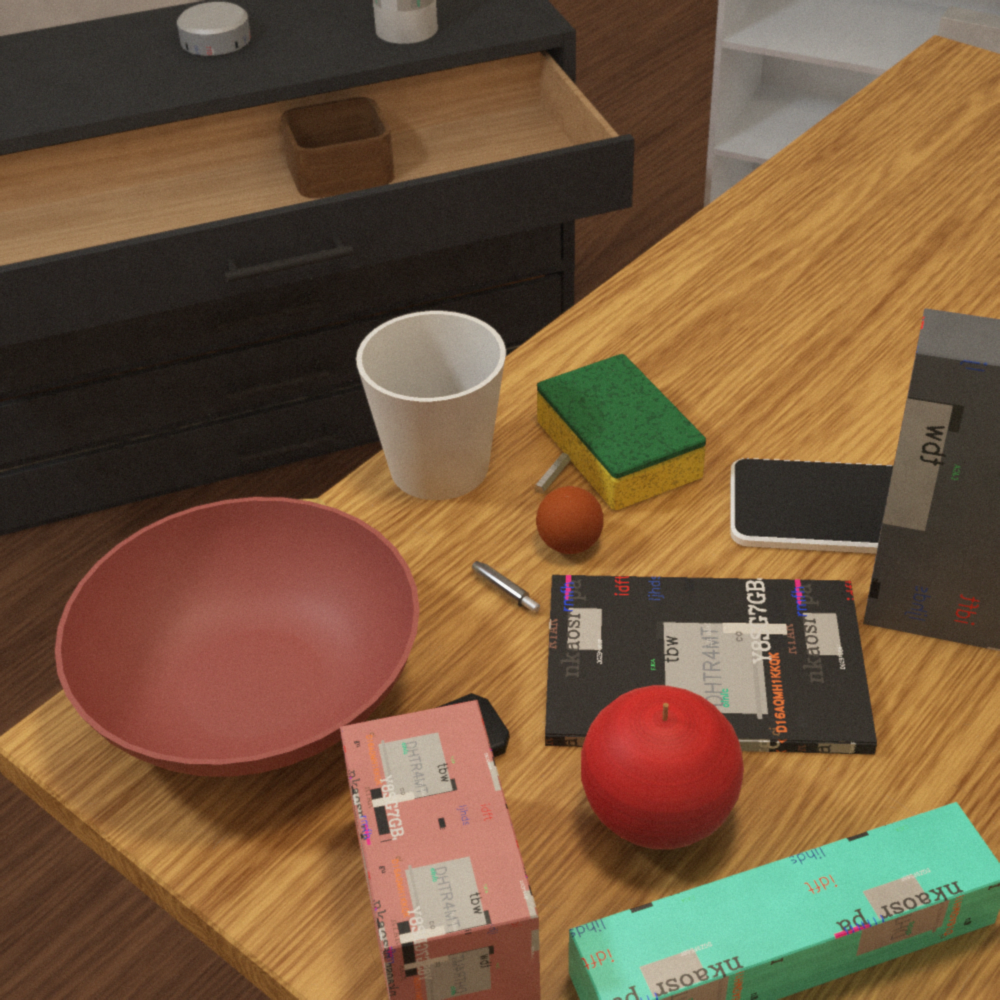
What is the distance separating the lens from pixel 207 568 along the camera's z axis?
85.4 cm

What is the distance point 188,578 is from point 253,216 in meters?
0.809

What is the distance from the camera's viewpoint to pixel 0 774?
1.728m

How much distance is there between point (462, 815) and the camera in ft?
2.178

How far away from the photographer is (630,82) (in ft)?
9.593

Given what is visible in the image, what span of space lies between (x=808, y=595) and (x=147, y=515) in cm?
136.7

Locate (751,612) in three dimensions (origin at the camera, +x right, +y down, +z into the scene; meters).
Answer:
(0.140, 0.063, 0.837)

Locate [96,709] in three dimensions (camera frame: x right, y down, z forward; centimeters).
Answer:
(-20.7, 10.7, 76.8)

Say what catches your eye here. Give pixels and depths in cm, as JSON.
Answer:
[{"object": "cup", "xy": [439, 428], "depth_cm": 87.5}, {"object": "bowl", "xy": [238, 635], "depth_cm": 84.2}]

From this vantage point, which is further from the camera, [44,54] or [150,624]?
[44,54]

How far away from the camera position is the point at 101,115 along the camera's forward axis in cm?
171.2

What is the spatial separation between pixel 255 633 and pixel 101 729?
131 millimetres

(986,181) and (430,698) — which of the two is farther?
(986,181)

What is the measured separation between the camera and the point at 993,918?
0.695 metres

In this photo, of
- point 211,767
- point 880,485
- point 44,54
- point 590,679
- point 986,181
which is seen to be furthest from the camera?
point 44,54

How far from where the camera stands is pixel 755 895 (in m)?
0.670

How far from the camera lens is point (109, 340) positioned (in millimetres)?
1874

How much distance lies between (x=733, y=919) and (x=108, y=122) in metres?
1.330
